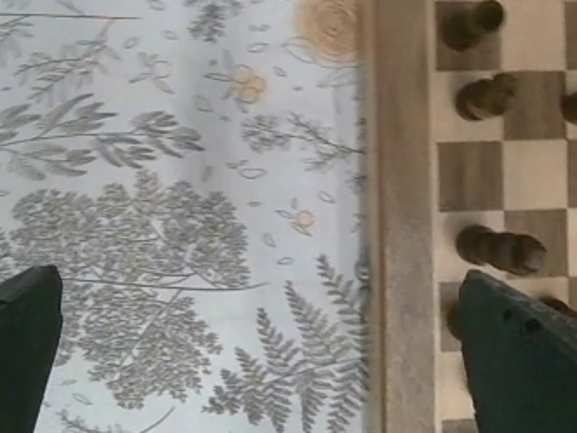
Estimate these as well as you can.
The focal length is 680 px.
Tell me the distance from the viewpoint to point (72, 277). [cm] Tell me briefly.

Along the camera's viewing axis, point (72, 277) is 30.4 cm out.

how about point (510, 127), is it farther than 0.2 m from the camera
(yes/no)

Yes

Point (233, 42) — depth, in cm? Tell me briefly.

Relative to the camera, point (233, 42) sits at a depth of 30.8 cm.

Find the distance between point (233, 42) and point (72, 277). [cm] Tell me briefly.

Taking depth into account, point (233, 42) and point (72, 277) are 13.0 cm apart.

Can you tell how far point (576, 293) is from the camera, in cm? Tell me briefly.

The depth of point (576, 293) is 30.9 cm.

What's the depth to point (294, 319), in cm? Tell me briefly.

From the lens, point (294, 319) is about 31.9 cm away.

